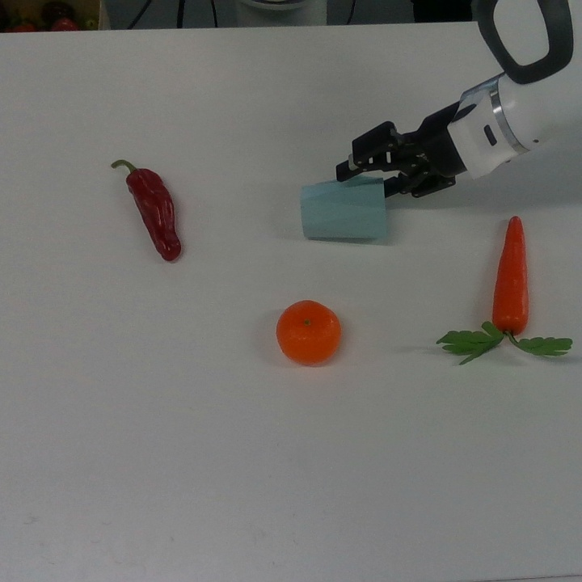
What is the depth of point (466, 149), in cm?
72.7
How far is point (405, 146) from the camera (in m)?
0.814
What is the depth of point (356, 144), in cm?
83.3
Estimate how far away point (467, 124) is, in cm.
71.9
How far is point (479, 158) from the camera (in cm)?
72.7
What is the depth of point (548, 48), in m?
0.682
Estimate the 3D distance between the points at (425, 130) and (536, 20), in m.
0.172
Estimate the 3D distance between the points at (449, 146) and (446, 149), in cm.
0.4
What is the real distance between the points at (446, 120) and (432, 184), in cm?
12.1
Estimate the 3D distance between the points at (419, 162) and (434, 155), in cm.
4.4
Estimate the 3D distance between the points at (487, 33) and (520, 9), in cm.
4.3
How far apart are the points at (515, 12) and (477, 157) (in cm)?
13.9
